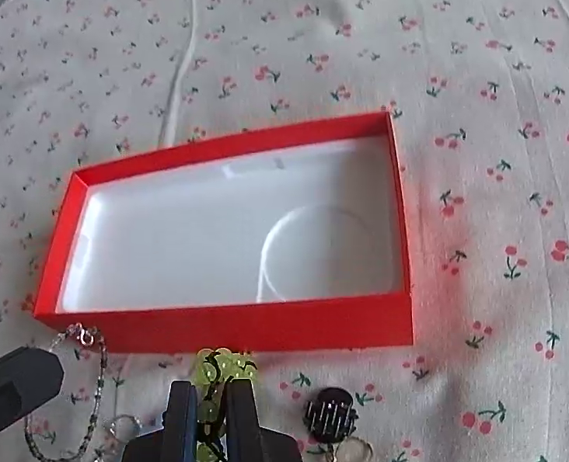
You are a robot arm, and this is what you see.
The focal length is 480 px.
Looking at the spot at (170, 204) and the spot at (291, 101), what sits nearer the lens is the spot at (170, 204).
Of the spot at (193, 161) and the spot at (453, 358), the camera is farther from the spot at (193, 161).
The z-distance from the camera to the spot at (469, 27) is 11.7 inches.
The camera depth at the spot at (300, 175) is 9.2 inches.
Looking through the camera, the spot at (388, 315) is about 7.3 inches away.
